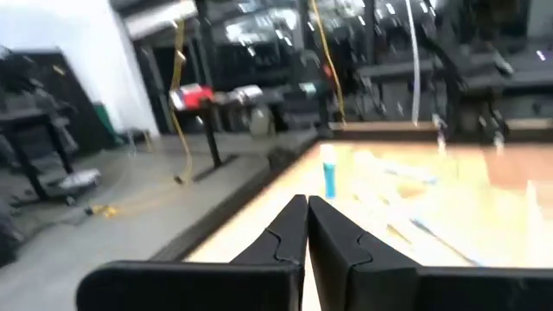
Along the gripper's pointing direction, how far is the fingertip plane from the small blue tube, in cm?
36.0
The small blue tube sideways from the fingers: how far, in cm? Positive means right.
7.7
